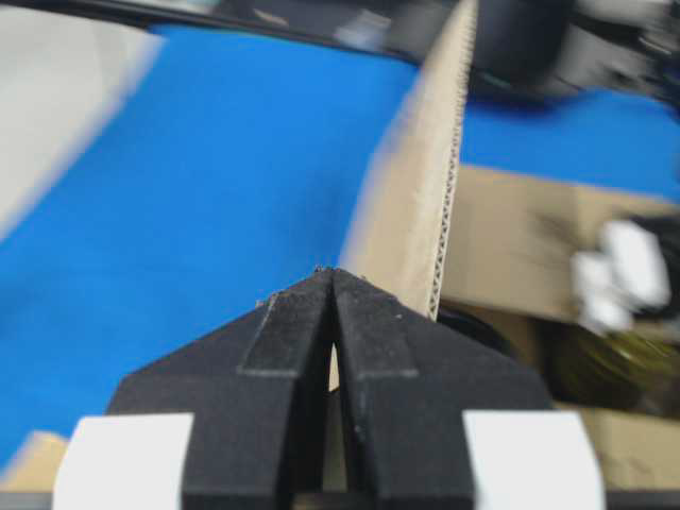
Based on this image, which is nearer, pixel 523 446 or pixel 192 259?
pixel 523 446

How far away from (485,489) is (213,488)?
3.0 centimetres

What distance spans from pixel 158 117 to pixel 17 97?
0.362 ft

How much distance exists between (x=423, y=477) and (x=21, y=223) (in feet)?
1.41

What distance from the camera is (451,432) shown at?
8.1cm

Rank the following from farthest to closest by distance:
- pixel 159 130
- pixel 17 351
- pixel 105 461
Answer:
pixel 159 130, pixel 17 351, pixel 105 461

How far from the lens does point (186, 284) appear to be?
42.6cm

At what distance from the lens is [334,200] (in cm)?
49.1

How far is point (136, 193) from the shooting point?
47.6cm

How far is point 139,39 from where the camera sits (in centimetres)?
60.4

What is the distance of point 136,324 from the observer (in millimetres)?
403

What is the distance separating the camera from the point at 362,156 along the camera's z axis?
20.76 inches

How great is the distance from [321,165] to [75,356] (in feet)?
0.74

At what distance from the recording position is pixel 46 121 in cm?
51.8

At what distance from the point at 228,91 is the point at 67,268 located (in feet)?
0.71

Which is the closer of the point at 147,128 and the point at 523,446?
the point at 523,446

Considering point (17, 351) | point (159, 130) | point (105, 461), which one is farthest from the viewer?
point (159, 130)

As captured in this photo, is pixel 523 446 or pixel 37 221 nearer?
pixel 523 446

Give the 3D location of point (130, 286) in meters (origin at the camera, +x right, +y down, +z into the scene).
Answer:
(-0.125, 0.014, 0.421)

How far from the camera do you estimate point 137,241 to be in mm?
446

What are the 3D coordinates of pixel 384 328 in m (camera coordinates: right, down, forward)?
(0.008, 0.011, 0.116)

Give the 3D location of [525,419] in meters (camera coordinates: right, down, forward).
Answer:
(0.023, 0.019, 0.083)
